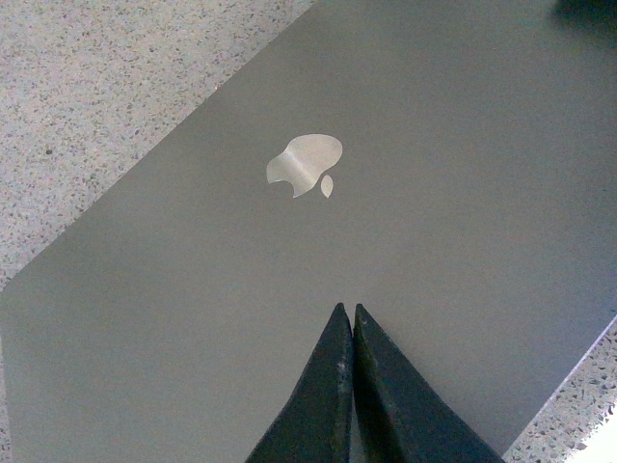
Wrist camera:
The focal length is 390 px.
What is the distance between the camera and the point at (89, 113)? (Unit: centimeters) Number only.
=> 24.8
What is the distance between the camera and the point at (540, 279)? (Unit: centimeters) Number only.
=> 10.4
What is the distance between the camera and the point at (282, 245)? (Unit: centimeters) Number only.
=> 14.2
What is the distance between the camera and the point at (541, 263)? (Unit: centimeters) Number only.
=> 10.6
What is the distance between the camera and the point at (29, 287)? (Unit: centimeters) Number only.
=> 20.8
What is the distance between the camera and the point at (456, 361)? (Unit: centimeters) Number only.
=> 10.2
